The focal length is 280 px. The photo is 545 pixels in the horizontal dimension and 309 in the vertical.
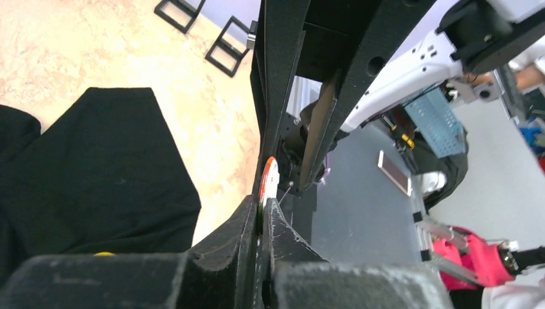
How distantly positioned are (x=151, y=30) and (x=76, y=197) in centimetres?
34.8

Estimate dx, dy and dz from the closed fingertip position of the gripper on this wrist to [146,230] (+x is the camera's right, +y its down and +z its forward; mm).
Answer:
(-159, 71, 207)

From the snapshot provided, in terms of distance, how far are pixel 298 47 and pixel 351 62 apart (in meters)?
0.027

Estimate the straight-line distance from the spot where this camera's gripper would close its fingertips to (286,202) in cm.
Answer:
39.0

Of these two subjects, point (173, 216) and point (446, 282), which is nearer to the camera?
point (173, 216)

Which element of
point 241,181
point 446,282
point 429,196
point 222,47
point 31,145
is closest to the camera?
point 31,145

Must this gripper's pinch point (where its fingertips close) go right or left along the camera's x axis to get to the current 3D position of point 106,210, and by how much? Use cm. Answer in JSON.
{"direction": "left", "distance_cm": 20.1}

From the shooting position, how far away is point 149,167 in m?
0.398

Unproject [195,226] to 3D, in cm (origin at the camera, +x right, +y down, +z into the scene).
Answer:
(-11.7, 10.2, 40.0)

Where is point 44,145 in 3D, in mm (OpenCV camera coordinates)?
(-274, -12, 323)

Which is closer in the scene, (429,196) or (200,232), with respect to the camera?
(200,232)

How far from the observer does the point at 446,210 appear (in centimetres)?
227.1

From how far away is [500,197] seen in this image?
6.845 feet

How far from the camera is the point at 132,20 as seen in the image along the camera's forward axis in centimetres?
50.2

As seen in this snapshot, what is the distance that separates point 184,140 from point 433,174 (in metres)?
1.261

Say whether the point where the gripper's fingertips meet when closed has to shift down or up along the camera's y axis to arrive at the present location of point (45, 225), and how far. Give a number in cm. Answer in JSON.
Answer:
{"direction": "down", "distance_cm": 5.0}

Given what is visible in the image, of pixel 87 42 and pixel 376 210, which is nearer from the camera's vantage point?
pixel 87 42

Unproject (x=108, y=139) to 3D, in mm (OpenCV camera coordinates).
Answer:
(-231, -22, 379)

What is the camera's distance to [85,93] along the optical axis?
385 mm

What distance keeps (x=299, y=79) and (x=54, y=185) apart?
60.0 centimetres

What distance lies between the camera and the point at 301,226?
0.524 m

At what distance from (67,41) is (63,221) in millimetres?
275

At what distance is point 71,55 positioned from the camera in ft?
1.324

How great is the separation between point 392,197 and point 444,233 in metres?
0.223

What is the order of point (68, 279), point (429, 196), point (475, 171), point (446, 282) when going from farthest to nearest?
point (475, 171), point (429, 196), point (446, 282), point (68, 279)

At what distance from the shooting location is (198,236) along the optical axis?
1.319 feet

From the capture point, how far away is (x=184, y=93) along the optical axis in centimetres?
50.4
